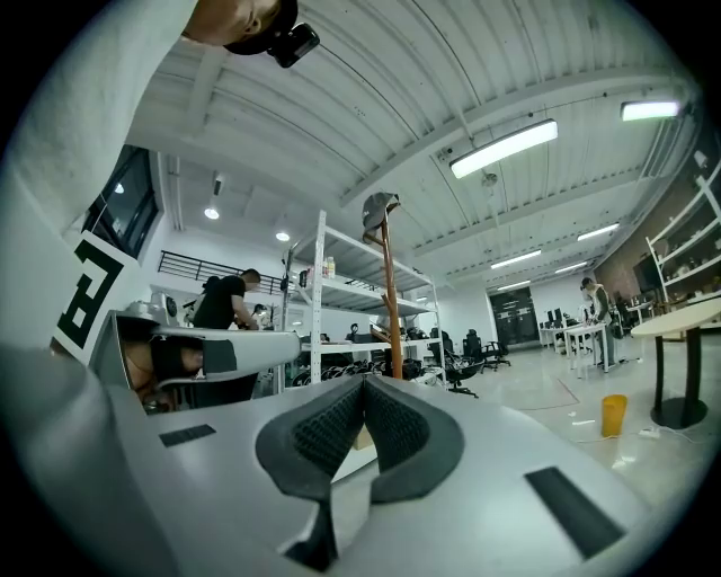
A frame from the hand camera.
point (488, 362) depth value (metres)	3.95
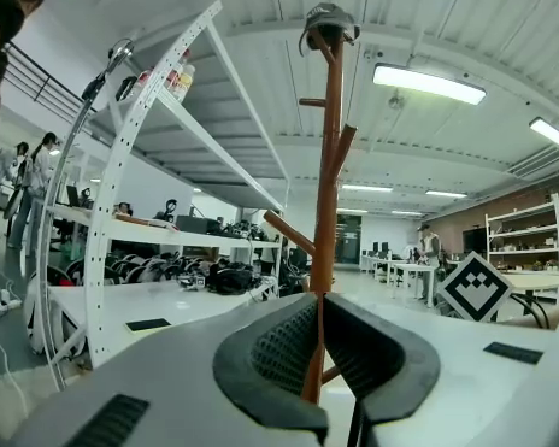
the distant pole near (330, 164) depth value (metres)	0.25
